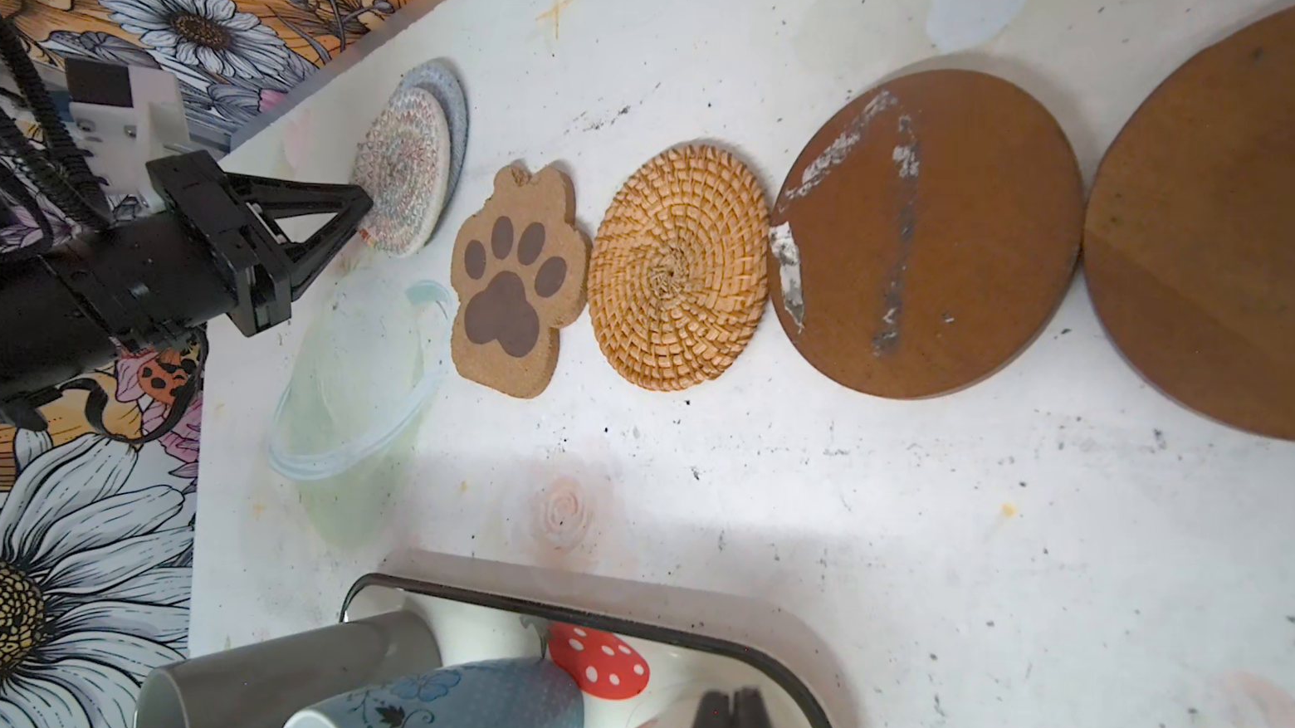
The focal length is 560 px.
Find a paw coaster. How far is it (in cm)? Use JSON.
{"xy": [514, 289], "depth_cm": 31.6}
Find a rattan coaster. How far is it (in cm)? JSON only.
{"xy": [680, 268], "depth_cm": 25.8}
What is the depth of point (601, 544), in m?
0.28
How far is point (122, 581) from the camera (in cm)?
56.8
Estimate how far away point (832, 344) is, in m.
0.21
